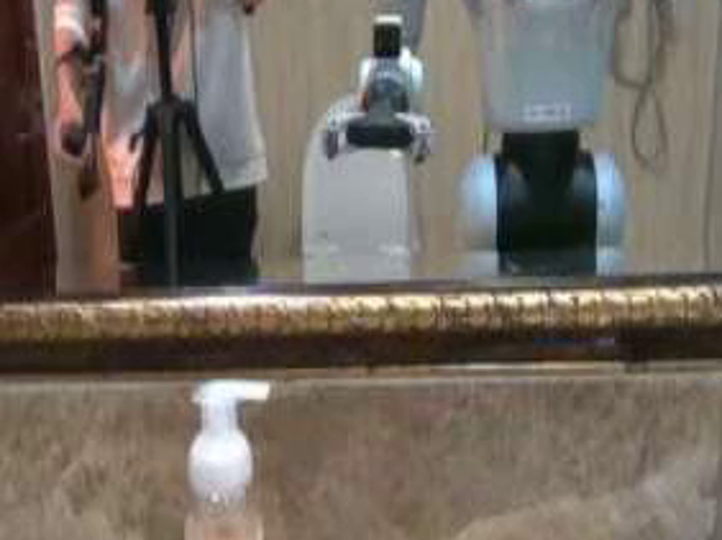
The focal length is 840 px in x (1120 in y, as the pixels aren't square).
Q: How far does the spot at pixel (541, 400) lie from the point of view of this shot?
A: I'd estimate 60 cm.
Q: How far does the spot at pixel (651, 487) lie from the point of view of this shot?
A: I'd estimate 61 cm.
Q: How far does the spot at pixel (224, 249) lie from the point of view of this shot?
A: I'd estimate 160 cm.
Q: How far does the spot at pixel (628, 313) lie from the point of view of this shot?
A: I'd estimate 59 cm.
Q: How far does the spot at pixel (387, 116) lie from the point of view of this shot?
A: I'd estimate 103 cm.
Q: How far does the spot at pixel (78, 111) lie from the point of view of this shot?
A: I'd estimate 148 cm.
